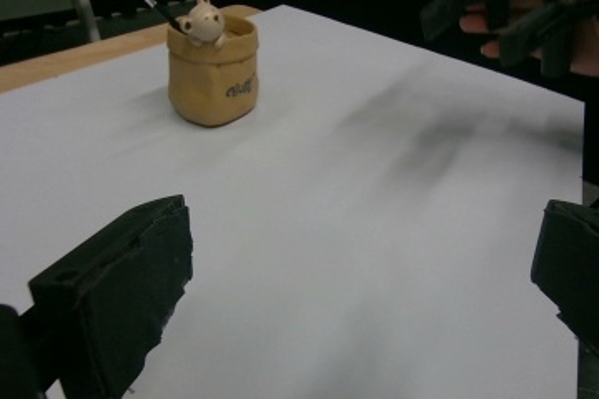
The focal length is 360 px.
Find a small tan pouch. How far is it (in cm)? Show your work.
Position in the image: (213, 80)
Edge pixels: (170, 70), (255, 70)
Apparent span = 255 - 170 = 85 px
Physical span: about 7.3 cm
Distance from the camera = focal length * physical span / apparent span = 360 * 7.3 / 85 = 30.9 cm
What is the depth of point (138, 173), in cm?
27.7
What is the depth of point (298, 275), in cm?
23.0
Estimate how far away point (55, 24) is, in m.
1.787
